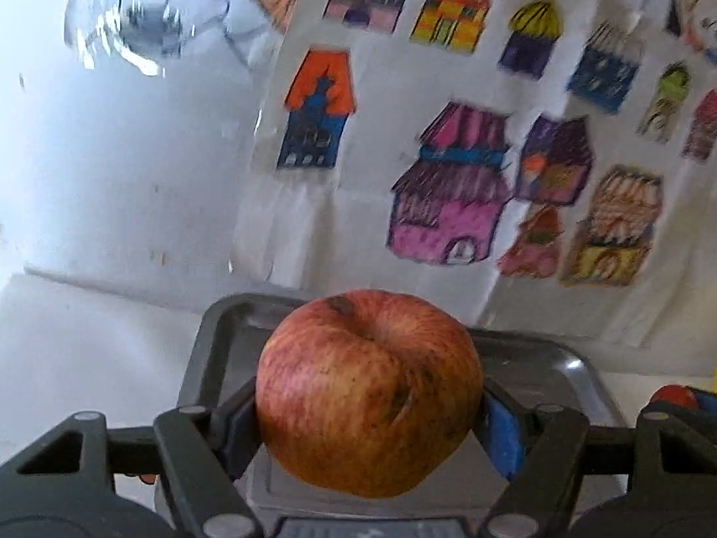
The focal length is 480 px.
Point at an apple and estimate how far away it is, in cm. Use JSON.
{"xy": [368, 389], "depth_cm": 11.1}
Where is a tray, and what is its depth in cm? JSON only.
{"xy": [535, 371], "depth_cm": 37.3}
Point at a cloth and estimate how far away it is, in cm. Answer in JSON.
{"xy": [57, 351], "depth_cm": 25.9}
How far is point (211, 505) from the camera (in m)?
0.063
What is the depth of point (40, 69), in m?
0.249
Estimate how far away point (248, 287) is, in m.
0.339
